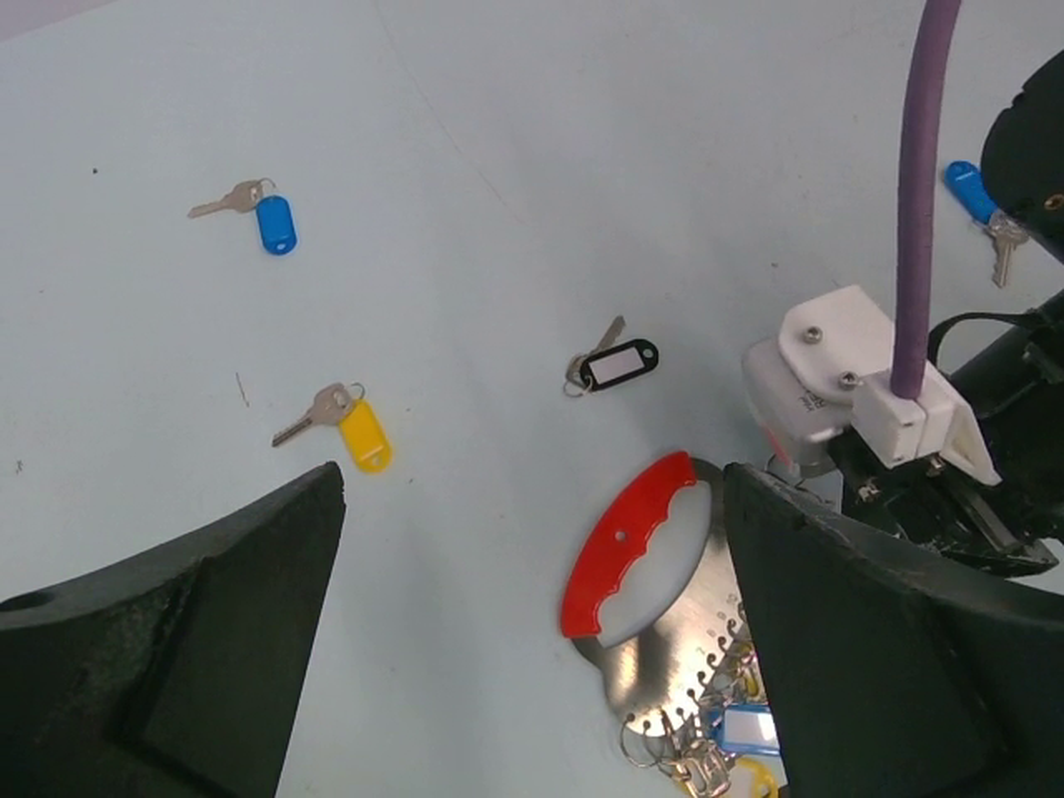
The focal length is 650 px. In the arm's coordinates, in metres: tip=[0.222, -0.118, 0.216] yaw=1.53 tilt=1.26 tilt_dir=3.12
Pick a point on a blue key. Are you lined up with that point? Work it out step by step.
Blue key: pixel (961, 175)
Going straight down, the gripper lands at: (562, 584)
Error right in the image ≈ 0.261 m
Error up in the image ≈ 0.250 m
Image right, in the arm's axes = (cos(yaw), sin(yaw)) = (cos(1.53), sin(1.53)) = (0.041, 0.999)
Image up, in the arm's axes = (-sin(yaw), cos(yaw)) = (-0.999, 0.041)
Move = error right × image right + error up × image up = 0.261 × (0.041, 0.999) + 0.250 × (-0.999, 0.041) = (-0.239, 0.271) m
New position = tip + move = (0.222, -0.118) + (-0.239, 0.271) = (-0.017, 0.153) m
Length of the move = √((-0.239)² + 0.271²) = 0.361 m
Lined up (within 0.02 m)? 0.361 ≥ 0.02, so no
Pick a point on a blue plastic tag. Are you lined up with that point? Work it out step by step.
Blue plastic tag: pixel (275, 211)
Going straight down, the gripper lands at: (562, 584)
Error right in the image ≈ -0.188 m
Error up in the image ≈ 0.243 m
Image right, in the arm's axes = (cos(yaw), sin(yaw)) = (cos(1.53), sin(1.53)) = (0.041, 0.999)
Image up, in the arm's axes = (-sin(yaw), cos(yaw)) = (-0.999, 0.041)
Move = error right × image right + error up × image up = -0.188 × (0.041, 0.999) + 0.243 × (-0.999, 0.041) = (-0.250, -0.178) m
New position = tip + move = (0.222, -0.118) + (-0.250, -0.178) = (-0.028, -0.296) m
Length of the move = √((-0.250)² + (-0.178)²) = 0.307 m
Lined up (within 0.02 m)? 0.307 ≥ 0.02, so no
